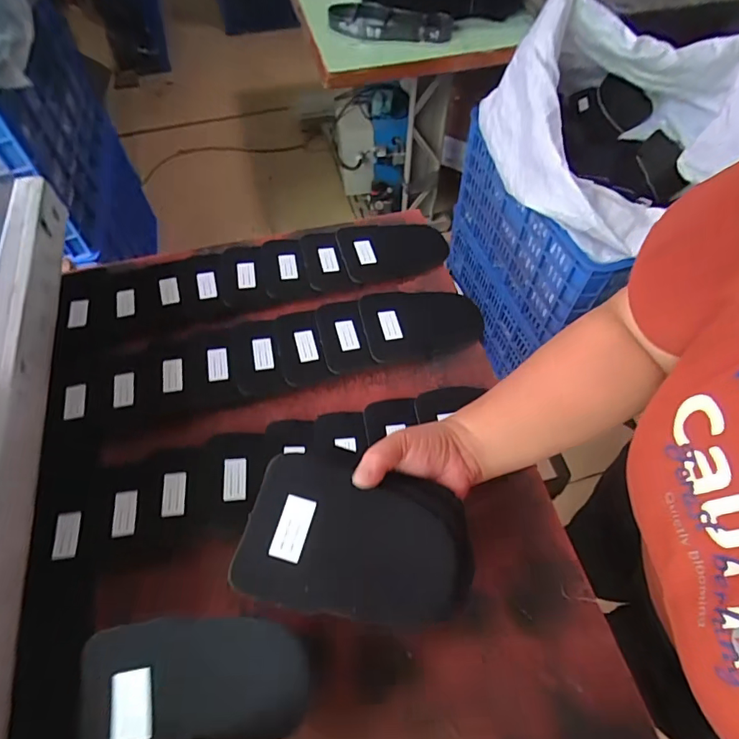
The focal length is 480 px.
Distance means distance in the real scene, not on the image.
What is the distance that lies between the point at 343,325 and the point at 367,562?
29.7cm

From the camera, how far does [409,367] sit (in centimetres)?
54.1

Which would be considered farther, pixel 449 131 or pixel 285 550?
pixel 449 131

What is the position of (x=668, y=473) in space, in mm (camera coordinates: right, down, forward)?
(185, 64, 294)

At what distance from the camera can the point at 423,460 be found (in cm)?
36.3

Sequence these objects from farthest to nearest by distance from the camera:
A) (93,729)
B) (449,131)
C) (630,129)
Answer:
(449,131), (630,129), (93,729)

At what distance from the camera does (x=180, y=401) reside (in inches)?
20.23

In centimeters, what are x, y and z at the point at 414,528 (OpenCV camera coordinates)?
(3.1, 11.1, 33.0)

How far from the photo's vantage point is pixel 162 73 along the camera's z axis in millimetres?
2124

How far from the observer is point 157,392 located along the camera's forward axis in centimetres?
51.7

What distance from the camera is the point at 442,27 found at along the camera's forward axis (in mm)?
1063

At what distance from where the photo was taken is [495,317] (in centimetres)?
136.5

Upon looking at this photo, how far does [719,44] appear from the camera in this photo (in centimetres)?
91.9

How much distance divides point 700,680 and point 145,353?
555mm

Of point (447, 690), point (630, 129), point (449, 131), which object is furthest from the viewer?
point (449, 131)

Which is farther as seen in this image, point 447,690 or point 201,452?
point 201,452

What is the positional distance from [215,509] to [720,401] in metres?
0.404

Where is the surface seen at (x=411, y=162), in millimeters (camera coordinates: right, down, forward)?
(133, -656, 1515)

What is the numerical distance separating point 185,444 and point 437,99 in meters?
1.264

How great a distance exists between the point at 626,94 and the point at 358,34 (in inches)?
23.95

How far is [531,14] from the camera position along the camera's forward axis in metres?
1.006

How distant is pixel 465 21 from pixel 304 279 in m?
0.866

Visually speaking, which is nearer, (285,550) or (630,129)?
(285,550)
